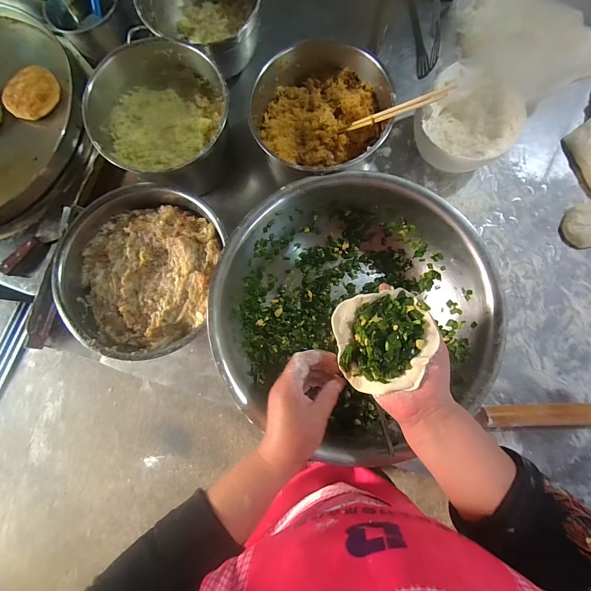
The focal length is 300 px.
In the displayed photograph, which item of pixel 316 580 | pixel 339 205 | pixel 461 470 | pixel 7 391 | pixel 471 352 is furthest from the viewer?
pixel 7 391

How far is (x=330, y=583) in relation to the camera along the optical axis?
0.194 metres

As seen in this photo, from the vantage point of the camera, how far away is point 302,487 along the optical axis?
58.5 cm

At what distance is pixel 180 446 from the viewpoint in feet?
3.973

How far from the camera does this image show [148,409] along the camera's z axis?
123.3cm

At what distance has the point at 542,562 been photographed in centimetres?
24.1

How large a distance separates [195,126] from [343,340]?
0.433 m

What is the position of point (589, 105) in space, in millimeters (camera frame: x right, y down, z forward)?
(527, -341, 529)

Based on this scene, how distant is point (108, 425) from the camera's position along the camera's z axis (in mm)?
1244

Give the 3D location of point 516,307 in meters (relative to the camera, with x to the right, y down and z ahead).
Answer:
(0.365, 0.020, 0.488)

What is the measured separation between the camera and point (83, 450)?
48.29 inches

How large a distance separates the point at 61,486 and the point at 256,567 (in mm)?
1459

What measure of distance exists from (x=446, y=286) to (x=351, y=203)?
0.647 ft

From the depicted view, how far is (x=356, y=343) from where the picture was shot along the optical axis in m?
0.317

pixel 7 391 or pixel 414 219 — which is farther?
pixel 7 391

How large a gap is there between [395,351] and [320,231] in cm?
26.4

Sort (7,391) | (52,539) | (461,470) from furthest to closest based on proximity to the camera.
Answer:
(7,391) > (52,539) > (461,470)

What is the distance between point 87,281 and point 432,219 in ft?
1.810

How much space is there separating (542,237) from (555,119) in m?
0.223

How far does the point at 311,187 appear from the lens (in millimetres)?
422

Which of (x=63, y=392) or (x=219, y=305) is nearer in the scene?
(x=219, y=305)

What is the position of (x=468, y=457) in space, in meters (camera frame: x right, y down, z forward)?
(0.165, 0.154, 0.281)

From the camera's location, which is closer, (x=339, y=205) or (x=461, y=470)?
(x=461, y=470)
